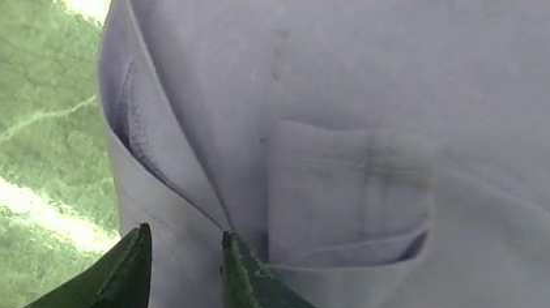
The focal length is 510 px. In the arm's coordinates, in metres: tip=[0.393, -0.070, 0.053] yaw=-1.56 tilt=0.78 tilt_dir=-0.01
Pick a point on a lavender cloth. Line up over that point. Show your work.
Lavender cloth: at (362, 60)
Spot straight below the gripper: (187, 221)
Gap right in the picture ≈ 0.061 m
Gap up in the picture ≈ 0.057 m
Picture right, in the arm's axes = (cos(yaw), sin(yaw)) = (cos(-1.56), sin(-1.56)) = (0.011, -1.000)
Picture up, in the arm's axes = (-sin(yaw), cos(yaw)) = (1.000, 0.011)
Move = gap right × picture right + gap up × picture up = 0.061 × (0.011, -1.000) + 0.057 × (1.000, 0.011) = (0.058, -0.060) m
Goal = tip + move = (0.393, -0.070) + (0.058, -0.060) = (0.451, -0.130) m
Distance to move = √(0.058² + (-0.060)²) = 0.083 m
Lined up before the move (within 0.02 m)? 0.083 ≥ 0.02, so no
